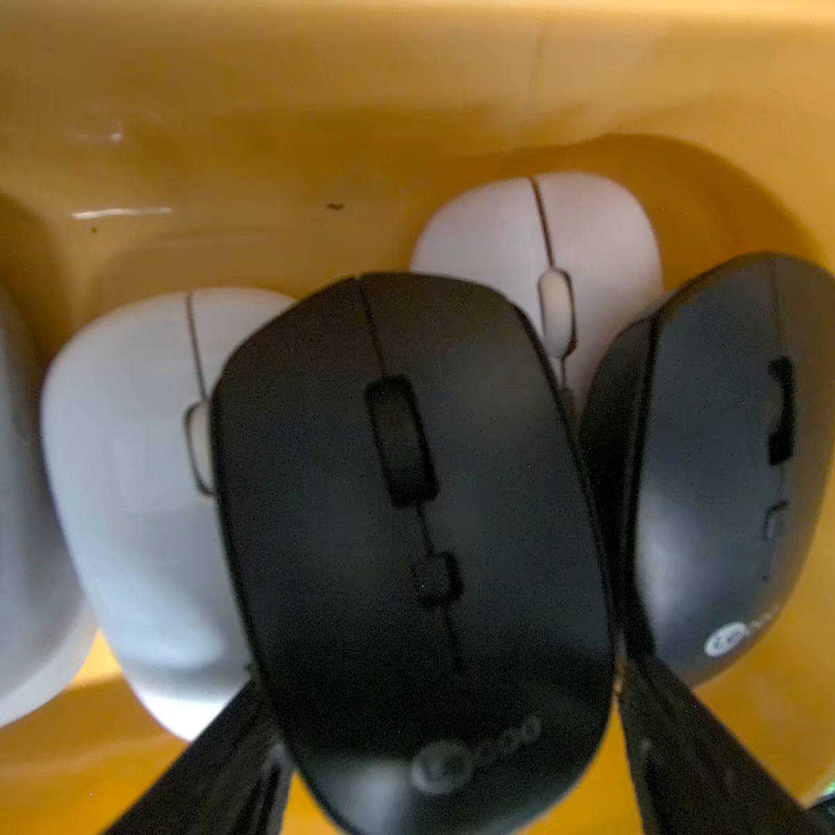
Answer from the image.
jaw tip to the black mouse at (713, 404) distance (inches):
3
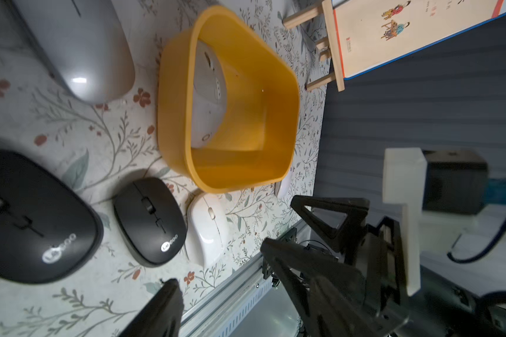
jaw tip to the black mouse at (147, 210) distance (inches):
5
